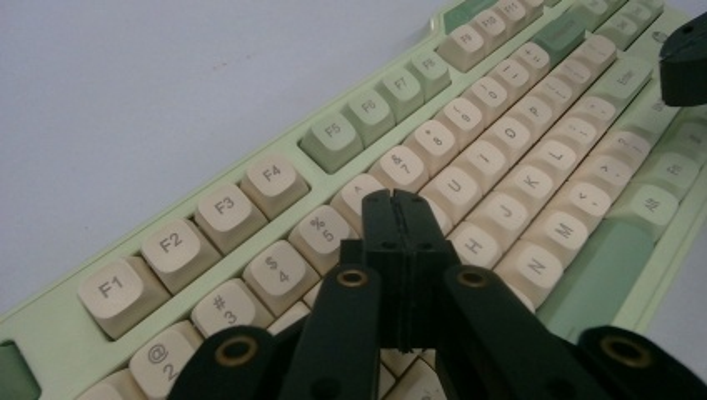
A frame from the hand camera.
depth reading for the spot at (269, 95) = 19.0 cm
farther target (the spot at (546, 270), the spot at (542, 145)) = The spot at (542, 145)
sensor-to-spot at (165, 374) distance = 9.1 cm
